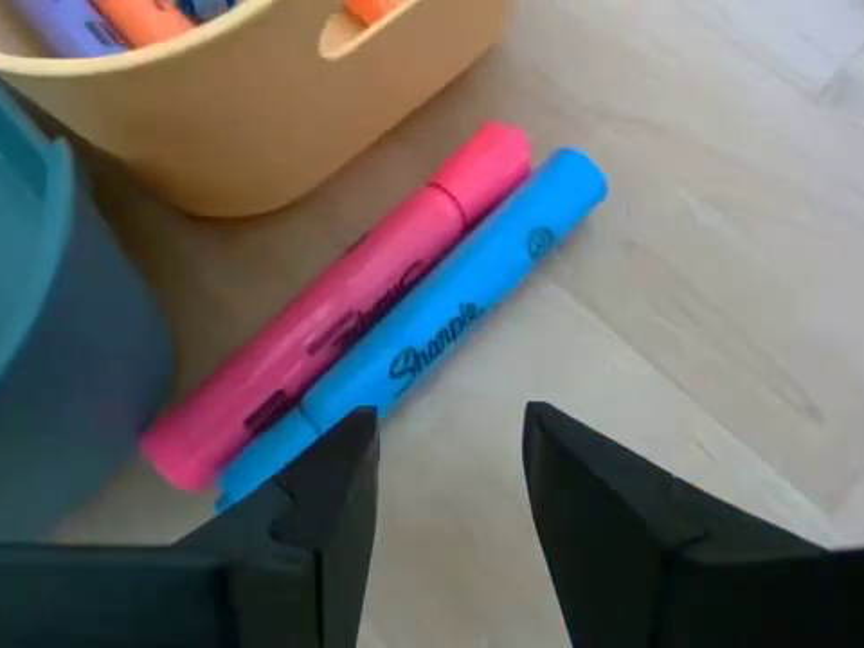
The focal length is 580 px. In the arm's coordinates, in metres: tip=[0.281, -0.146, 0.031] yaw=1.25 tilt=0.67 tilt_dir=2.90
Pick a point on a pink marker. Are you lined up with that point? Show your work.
Pink marker: at (350, 296)
Spot straight below the gripper: (441, 451)
Offset right in the image: about -0.023 m
Offset up in the image: about 0.037 m
Image right, in the arm's axes = (cos(yaw), sin(yaw)) = (cos(1.25), sin(1.25)) = (0.315, 0.949)
Image up, in the arm's axes = (-sin(yaw), cos(yaw)) = (-0.949, 0.315)
Move = offset right * image right + offset up * image up = -0.023 * (0.315, 0.949) + 0.037 * (-0.949, 0.315) = (-0.042, -0.010) m
Goal = tip + move = (0.281, -0.146) + (-0.042, -0.010) = (0.239, -0.156) m
Length of the move = sqrt((-0.042)^2 + (-0.010)^2) = 0.043 m
Lined up (within 0.02 m)? 0.043 >= 0.02, so no
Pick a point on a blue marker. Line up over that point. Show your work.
Blue marker: at (431, 333)
Spot straight below the gripper: (441, 451)
Offset right in the image: about -0.002 m
Offset up in the image: about 0.026 m
Image right, in the arm's axes = (cos(yaw), sin(yaw)) = (cos(1.25), sin(1.25)) = (0.315, 0.949)
Image up, in the arm's axes = (-sin(yaw), cos(yaw)) = (-0.949, 0.315)
Move = offset right * image right + offset up * image up = -0.002 * (0.315, 0.949) + 0.026 * (-0.949, 0.315) = (-0.025, 0.006) m
Goal = tip + move = (0.281, -0.146) + (-0.025, 0.006) = (0.256, -0.140) m
Length of the move = sqrt((-0.025)^2 + 0.006^2) = 0.026 m
Lined up already (within 0.02 m)? 0.026 >= 0.02, so no
